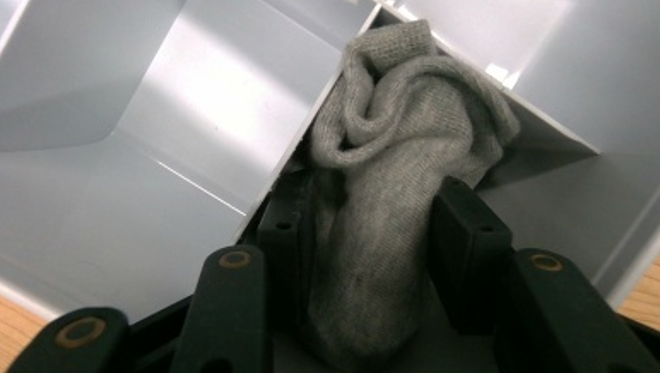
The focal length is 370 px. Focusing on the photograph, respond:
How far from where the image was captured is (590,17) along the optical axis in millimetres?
120

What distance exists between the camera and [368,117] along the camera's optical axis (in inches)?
3.18

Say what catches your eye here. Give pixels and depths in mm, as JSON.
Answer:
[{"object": "rolled grey sock", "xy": [395, 178], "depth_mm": 82}]

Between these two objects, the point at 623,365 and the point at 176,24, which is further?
the point at 176,24

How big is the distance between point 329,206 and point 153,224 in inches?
1.96

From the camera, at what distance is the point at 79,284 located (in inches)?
2.68

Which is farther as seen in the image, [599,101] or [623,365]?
[599,101]

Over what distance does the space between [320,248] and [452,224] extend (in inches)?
1.28

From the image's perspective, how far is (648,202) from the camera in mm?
65

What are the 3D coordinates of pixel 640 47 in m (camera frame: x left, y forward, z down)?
(-0.077, 0.090, -0.035)

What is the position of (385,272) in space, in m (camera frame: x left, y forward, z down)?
(-0.013, 0.086, 0.020)

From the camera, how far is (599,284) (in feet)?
0.206

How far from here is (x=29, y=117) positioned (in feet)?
0.312

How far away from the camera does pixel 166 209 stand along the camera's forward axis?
0.374ft

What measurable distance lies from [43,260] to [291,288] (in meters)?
0.046

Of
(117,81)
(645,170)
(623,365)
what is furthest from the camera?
(117,81)

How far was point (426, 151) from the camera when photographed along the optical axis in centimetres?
8.2
